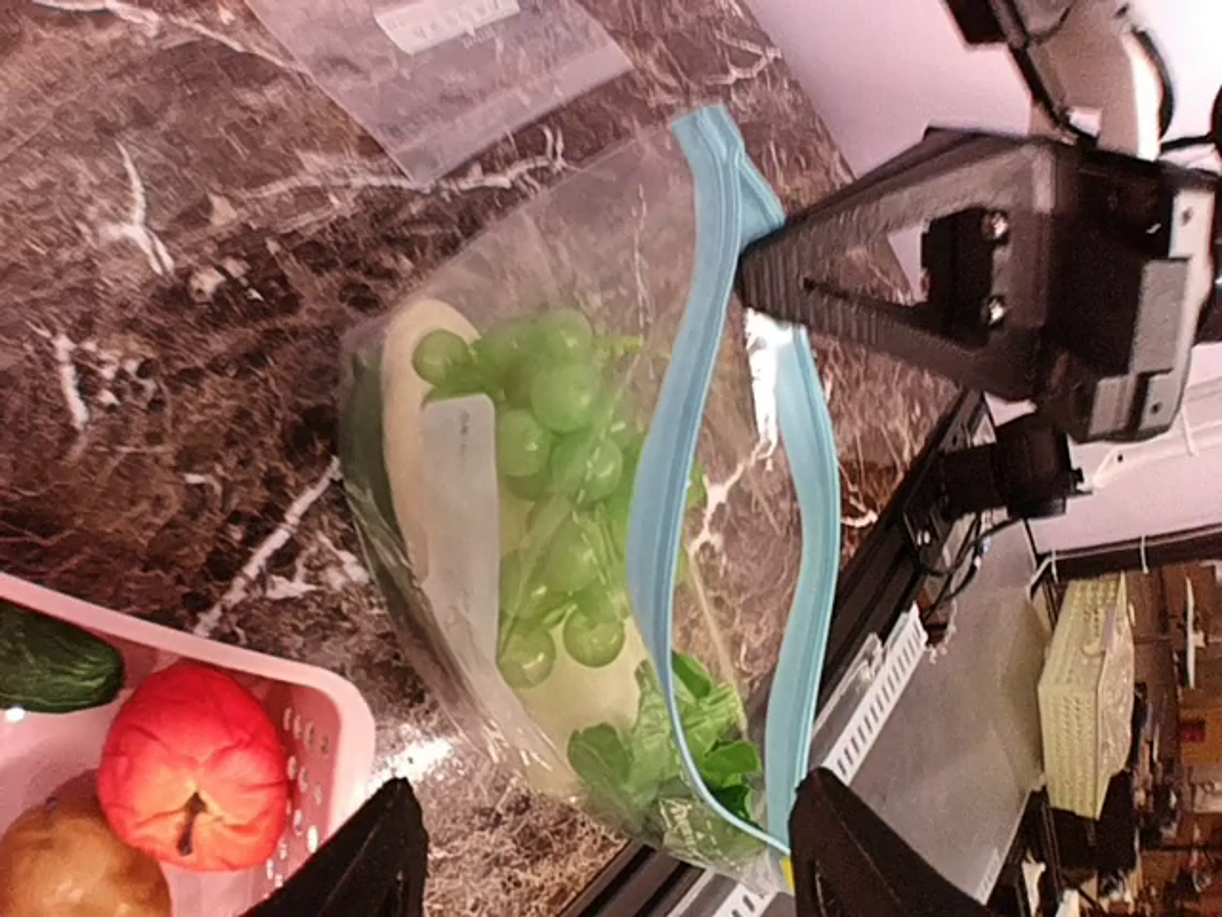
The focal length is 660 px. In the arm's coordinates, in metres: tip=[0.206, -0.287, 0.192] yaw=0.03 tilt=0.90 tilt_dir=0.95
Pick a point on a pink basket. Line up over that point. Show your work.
Pink basket: pixel (325, 717)
Going straight down, the gripper lands at: (331, 695)
Error right in the image ≈ -0.018 m
Error up in the image ≈ 0.001 m
Image right, in the arm's axes = (cos(yaw), sin(yaw)) = (cos(0.03), sin(0.03)) = (1.000, 0.030)
Image up, in the arm's axes = (-sin(yaw), cos(yaw)) = (-0.030, 1.000)
Move = error right × image right + error up × image up = -0.018 × (1.000, 0.030) + 0.001 × (-0.030, 1.000) = (-0.018, 0.000) m
Target = tip + move = (0.206, -0.287) + (-0.018, 0.000) = (0.188, -0.287) m
Distance to move = √((-0.018)² + 0.000²) = 0.018 m
Lined up before the move (within 0.02 m)? 0.018 < 0.02, so yes
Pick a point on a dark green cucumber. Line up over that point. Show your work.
Dark green cucumber: pixel (58, 669)
Going straight down, the gripper lands at: (331, 695)
Error right in the image ≈ -0.104 m
Error up in the image ≈ 0.006 m
Image right, in the arm's axes = (cos(yaw), sin(yaw)) = (cos(0.03), sin(0.03)) = (1.000, 0.030)
Image up, in the arm's axes = (-sin(yaw), cos(yaw)) = (-0.030, 1.000)
Move = error right × image right + error up × image up = -0.104 × (1.000, 0.030) + 0.006 × (-0.030, 1.000) = (-0.104, 0.003) m
Target = tip + move = (0.206, -0.287) + (-0.104, 0.003) = (0.102, -0.284) m
Distance to move = √((-0.104)² + 0.003²) = 0.104 m
Lined up before the move (within 0.02 m)? 0.104 ≥ 0.02, so no
